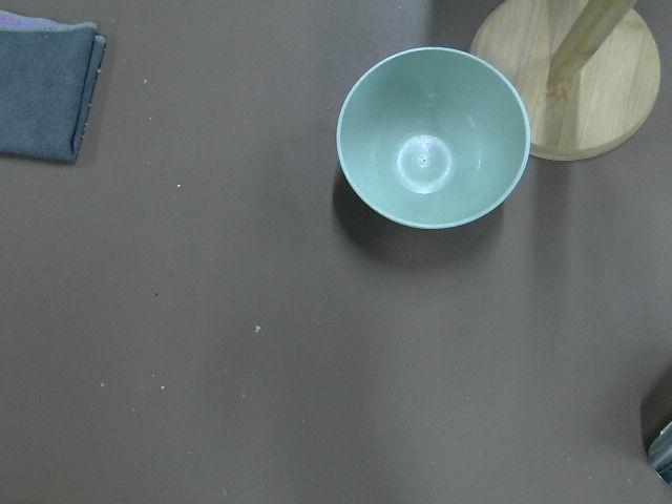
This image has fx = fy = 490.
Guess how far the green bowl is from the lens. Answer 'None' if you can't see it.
Around 39.0 centimeters

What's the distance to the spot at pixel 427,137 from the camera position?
Around 39.1 centimeters

